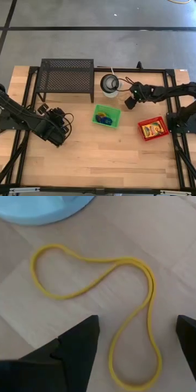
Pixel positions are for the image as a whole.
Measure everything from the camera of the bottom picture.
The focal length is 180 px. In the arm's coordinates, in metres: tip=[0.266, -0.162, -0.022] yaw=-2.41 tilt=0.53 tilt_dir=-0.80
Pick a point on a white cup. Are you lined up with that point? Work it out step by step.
White cup: at (32, 207)
Going straight down, the gripper lands at: (140, 323)
Offset right in the picture ≈ -0.066 m
Offset up in the picture ≈ 0.069 m
Picture right, in the arm's axes = (cos(yaw), sin(yaw)) = (cos(-2.41), sin(-2.41)) = (-0.744, -0.668)
Picture up, in the arm's axes = (-sin(yaw), cos(yaw)) = (0.668, -0.744)
Move = offset right × picture right + offset up × picture up = -0.066 × (-0.744, -0.668) + 0.069 × (0.668, -0.744) = (0.095, -0.007) m
Goal = tip + move = (0.266, -0.162) + (0.095, -0.007) = (0.361, -0.169) m
Length of the move = √(0.095² + (-0.007)²) = 0.095 m
Lined up (within 0.02 m)? 0.095 ≥ 0.02, so no
